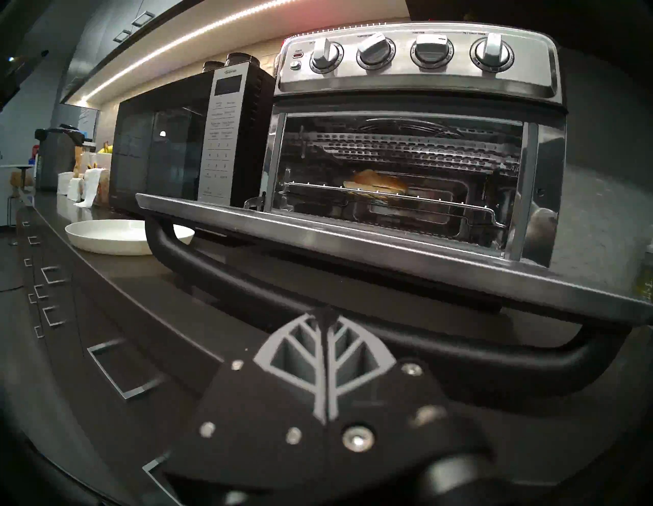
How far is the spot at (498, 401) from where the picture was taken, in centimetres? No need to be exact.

The depth is 12 cm.

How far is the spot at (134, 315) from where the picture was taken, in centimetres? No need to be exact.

The depth is 18 cm.

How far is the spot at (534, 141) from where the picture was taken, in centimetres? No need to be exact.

The depth is 23 cm.

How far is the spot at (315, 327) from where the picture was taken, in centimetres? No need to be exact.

The depth is 10 cm.

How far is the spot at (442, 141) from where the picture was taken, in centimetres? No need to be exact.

The depth is 33 cm.

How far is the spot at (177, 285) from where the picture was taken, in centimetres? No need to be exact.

The depth is 22 cm.

